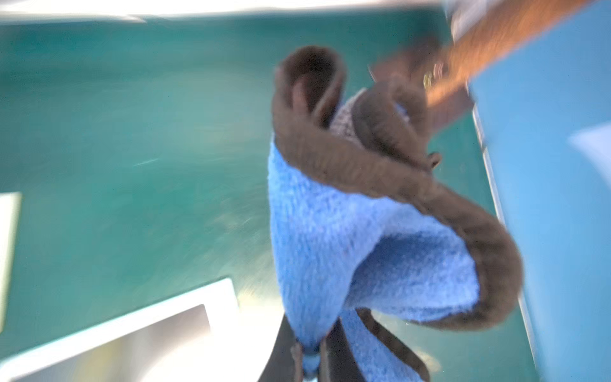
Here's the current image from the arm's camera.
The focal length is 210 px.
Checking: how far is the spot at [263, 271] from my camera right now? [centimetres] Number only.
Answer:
30.3
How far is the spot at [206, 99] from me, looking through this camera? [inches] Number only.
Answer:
12.7
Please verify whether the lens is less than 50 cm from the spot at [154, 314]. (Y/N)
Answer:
Y
